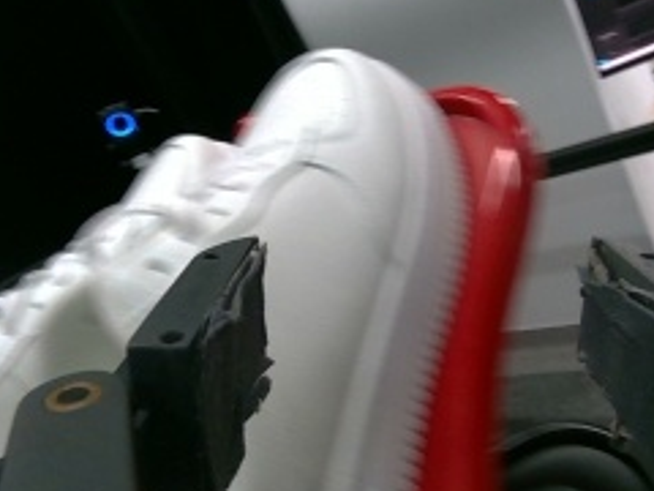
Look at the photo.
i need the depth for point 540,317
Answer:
1887 mm
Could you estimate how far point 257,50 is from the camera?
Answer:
1563 mm
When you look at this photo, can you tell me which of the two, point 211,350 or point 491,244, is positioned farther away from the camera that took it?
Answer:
point 491,244
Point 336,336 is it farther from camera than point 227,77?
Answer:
no
